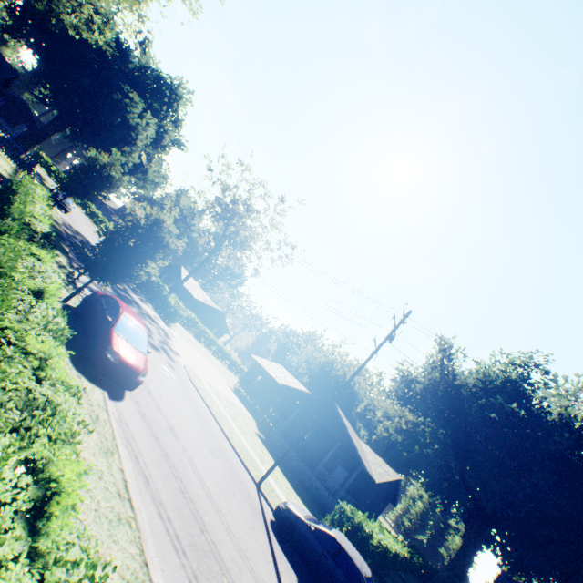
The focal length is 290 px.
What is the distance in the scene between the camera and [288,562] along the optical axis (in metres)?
9.83

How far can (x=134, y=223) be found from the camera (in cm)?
1148

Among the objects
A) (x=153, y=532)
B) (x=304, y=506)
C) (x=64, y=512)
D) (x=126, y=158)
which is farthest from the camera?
(x=126, y=158)

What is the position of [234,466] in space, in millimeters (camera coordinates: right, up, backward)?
(-2536, -7811, -12984)

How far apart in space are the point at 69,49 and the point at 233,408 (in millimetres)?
45748

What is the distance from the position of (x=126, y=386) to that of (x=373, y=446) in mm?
69638

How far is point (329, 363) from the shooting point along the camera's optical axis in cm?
6316

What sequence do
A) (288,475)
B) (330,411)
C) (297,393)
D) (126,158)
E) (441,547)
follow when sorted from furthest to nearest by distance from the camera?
(441,547), (126,158), (297,393), (330,411), (288,475)

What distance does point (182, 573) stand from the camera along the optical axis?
5.52m

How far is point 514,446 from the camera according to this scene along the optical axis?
116 feet

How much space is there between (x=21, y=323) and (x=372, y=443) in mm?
75718

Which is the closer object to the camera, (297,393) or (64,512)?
(64,512)

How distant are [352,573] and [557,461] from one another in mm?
42262

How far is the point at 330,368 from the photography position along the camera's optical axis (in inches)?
2406

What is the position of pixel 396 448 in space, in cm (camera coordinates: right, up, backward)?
(2207, -3297, -6116)

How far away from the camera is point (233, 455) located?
14.3 m

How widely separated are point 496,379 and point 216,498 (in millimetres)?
48526

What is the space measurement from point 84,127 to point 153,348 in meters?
43.2

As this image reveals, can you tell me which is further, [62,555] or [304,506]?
[304,506]

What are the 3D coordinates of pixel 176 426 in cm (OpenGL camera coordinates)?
(-432, -507, -1093)

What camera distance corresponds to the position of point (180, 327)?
41281mm

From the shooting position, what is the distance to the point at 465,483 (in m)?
42.1
